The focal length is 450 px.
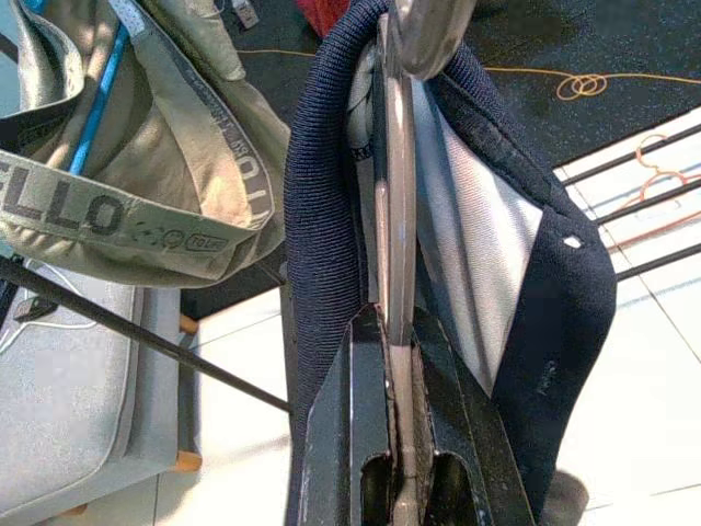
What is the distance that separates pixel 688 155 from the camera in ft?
2.886

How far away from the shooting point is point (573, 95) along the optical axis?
1073mm

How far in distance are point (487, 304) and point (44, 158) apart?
0.267m

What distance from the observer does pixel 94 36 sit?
27.6 centimetres

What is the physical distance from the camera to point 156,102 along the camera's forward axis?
0.314 meters

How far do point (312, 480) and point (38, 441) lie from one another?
2.915 ft

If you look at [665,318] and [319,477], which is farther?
[665,318]

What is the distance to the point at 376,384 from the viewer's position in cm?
7.5

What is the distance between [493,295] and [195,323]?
123.1 cm

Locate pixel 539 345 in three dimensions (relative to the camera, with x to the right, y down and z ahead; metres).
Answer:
(0.048, 0.022, 0.112)

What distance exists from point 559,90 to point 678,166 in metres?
0.351

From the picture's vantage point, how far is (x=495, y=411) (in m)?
0.075

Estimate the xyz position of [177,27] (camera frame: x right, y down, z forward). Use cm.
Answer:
(-11.8, -16.0, 30.5)

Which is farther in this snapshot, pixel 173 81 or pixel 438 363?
pixel 173 81

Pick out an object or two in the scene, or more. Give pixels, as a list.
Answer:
- hanger (397, 219)

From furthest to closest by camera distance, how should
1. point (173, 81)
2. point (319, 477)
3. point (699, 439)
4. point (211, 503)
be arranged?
point (211, 503) → point (699, 439) → point (173, 81) → point (319, 477)

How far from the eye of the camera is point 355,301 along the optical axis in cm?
11.3

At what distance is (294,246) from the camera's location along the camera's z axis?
113 mm
